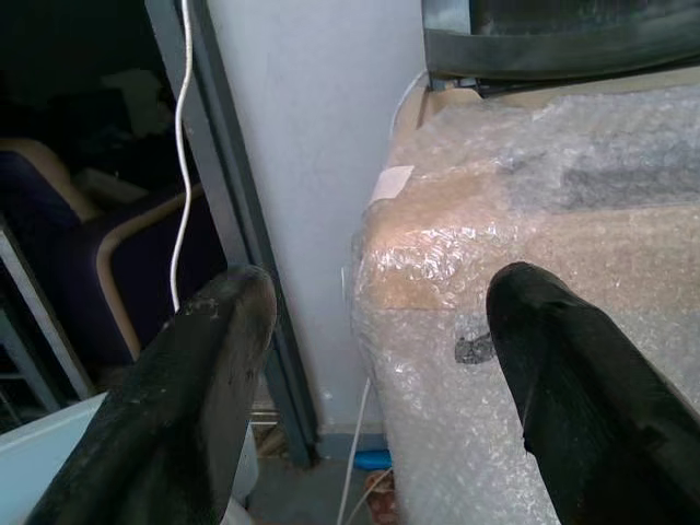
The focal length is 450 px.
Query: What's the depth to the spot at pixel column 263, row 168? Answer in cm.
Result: Depth: 82.3 cm.
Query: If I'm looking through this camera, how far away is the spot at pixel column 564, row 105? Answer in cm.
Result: I'd say 29.7 cm.
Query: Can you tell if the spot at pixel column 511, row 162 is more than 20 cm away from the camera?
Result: Yes
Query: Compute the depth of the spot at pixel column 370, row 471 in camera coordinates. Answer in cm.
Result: 97.1 cm or so.
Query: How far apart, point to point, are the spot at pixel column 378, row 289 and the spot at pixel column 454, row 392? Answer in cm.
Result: 8.3 cm or so.
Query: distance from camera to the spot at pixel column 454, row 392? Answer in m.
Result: Roughly 0.285 m from the viewpoint.
